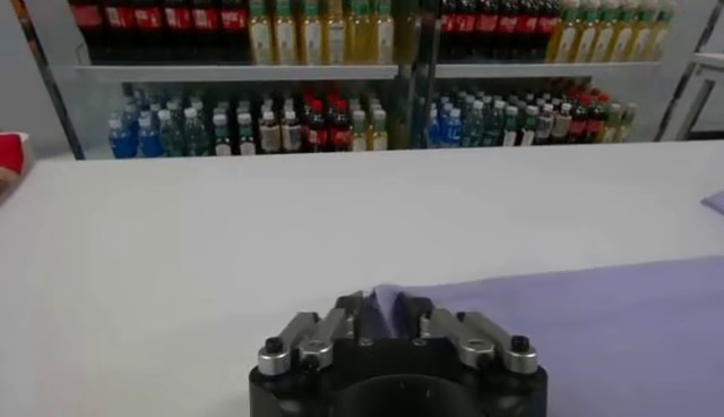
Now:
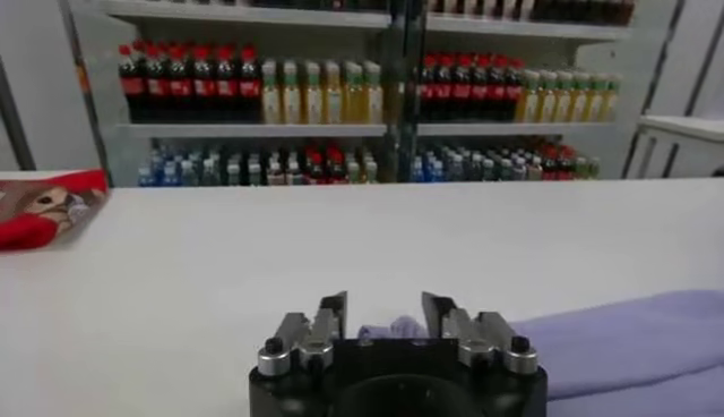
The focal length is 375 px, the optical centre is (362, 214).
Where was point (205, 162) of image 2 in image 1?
[186, 112]
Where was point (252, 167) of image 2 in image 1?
[242, 117]
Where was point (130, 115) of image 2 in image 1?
[89, 53]
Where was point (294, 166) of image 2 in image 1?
[291, 115]
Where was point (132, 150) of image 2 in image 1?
[98, 98]
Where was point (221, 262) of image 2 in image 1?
[191, 297]
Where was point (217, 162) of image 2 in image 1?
[201, 112]
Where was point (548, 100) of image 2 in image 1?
[586, 34]
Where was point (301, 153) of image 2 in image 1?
[298, 100]
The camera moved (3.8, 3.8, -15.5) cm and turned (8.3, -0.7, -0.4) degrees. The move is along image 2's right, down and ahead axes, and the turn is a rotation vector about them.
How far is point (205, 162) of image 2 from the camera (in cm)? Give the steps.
In image 1: (186, 112)
Lens distortion: small
Without the rotation = (186, 112) rotated by (-8.3, 0.7, 0.4) degrees = (197, 168)
Parallax in x = 197 − 205 = -8 px, too small to triangulate
Depth ≈ 130.4 cm
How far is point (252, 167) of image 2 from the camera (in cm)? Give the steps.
In image 1: (242, 117)
Lens distortion: small
Without the rotation = (242, 117) rotated by (-8.3, 0.7, 0.4) degrees = (251, 173)
Parallax in y = 173 − 167 = 6 px, too small to triangulate
Depth ≈ 134.3 cm
